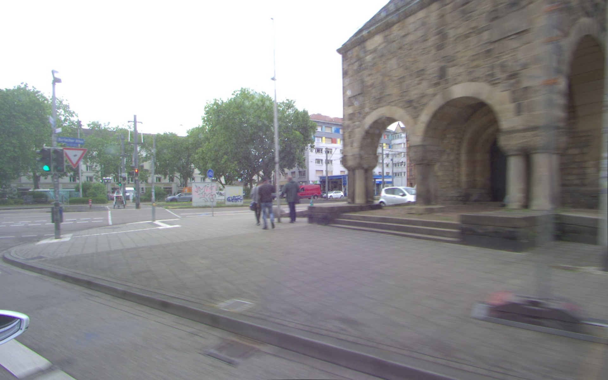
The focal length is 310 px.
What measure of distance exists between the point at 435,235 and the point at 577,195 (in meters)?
6.73

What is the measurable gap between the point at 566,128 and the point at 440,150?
10.6 feet

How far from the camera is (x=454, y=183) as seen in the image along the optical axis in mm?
14406

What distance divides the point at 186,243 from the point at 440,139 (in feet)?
27.2

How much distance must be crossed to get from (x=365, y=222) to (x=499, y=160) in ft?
26.3

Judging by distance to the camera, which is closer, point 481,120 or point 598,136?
point 598,136

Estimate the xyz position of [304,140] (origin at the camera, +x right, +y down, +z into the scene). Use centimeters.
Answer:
(-3, -968, 5640)

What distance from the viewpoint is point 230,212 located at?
2371 centimetres

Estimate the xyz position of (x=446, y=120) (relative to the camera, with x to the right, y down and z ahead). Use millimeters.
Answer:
(4458, -2253, 9729)

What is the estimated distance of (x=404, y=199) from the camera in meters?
19.7

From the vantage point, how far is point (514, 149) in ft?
24.6

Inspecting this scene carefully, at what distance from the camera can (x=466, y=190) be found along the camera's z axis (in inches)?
548

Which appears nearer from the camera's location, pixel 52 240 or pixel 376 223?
pixel 376 223

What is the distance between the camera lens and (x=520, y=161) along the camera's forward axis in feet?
24.6

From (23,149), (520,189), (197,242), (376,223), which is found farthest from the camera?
(23,149)

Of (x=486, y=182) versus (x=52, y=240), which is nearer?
(x=52, y=240)

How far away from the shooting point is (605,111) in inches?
394

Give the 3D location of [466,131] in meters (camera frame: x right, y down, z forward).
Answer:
(7.27, -2.75, 13.95)

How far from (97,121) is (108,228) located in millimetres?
73334

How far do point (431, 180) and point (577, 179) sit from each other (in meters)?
5.23

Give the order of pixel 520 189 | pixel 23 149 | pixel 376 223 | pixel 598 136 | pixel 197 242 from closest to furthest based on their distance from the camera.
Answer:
1. pixel 520 189
2. pixel 197 242
3. pixel 376 223
4. pixel 598 136
5. pixel 23 149

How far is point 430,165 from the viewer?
394 inches

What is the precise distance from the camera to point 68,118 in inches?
2834
